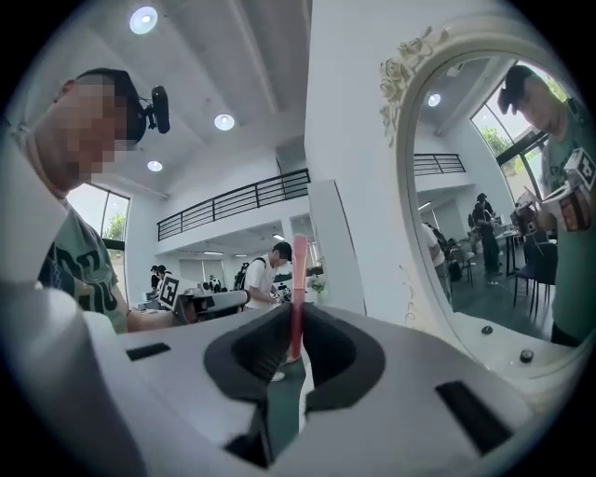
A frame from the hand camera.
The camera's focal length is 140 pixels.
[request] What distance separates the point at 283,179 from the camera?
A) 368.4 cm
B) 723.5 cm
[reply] A) 368.4 cm
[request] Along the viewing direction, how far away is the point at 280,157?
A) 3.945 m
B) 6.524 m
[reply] A) 3.945 m
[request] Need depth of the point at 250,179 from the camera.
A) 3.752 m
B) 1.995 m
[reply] A) 3.752 m
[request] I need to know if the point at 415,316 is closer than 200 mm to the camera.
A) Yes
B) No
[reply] B) No
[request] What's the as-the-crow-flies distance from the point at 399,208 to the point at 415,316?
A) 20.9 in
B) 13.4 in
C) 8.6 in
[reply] B) 13.4 in
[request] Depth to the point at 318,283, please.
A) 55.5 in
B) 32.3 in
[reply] A) 55.5 in
